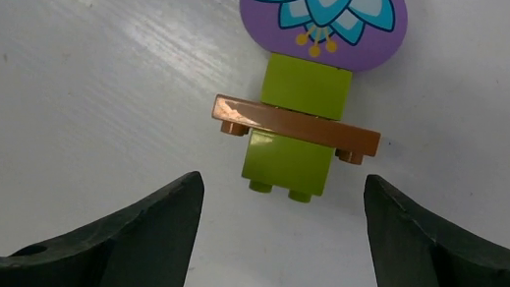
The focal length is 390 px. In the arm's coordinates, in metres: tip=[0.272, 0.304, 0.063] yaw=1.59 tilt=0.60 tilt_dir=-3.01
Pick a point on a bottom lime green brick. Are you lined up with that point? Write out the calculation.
Bottom lime green brick: at (284, 161)
Where the gripper would land if lowered straight down: (282, 182)
Offset right in the image ≈ 0.002 m
Offset up in the image ≈ 0.011 m
Image right, in the arm's axes = (cos(yaw), sin(yaw)) = (cos(1.59), sin(1.59)) = (-0.019, 1.000)
Image up, in the arm's axes = (-sin(yaw), cos(yaw)) = (-1.000, -0.019)
Move = offset right * image right + offset up * image up = 0.002 * (-0.019, 1.000) + 0.011 * (-1.000, -0.019) = (-0.011, 0.002) m
New position = tip + move = (0.272, 0.304) + (-0.011, 0.002) = (0.261, 0.306) m
Length of the move = sqrt((-0.011)^2 + 0.002^2) = 0.011 m
Lined up (within 0.02 m)? 0.011 < 0.02, so yes
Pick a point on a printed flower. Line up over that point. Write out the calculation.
Printed flower: at (330, 1)
Where the gripper would land if lowered straight down: (282, 182)
Offset right in the image ≈ 0.017 m
Offset up in the image ≈ 0.067 m
Image right, in the arm's axes = (cos(yaw), sin(yaw)) = (cos(1.59), sin(1.59)) = (-0.019, 1.000)
Image up, in the arm's axes = (-sin(yaw), cos(yaw)) = (-1.000, -0.019)
Move = offset right * image right + offset up * image up = 0.017 * (-0.019, 1.000) + 0.067 * (-1.000, -0.019) = (-0.067, 0.016) m
New position = tip + move = (0.272, 0.304) + (-0.067, 0.016) = (0.205, 0.320) m
Length of the move = sqrt((-0.067)^2 + 0.016^2) = 0.069 m
Lined up to begin with (within 0.02 m)? 0.069 >= 0.02, so no
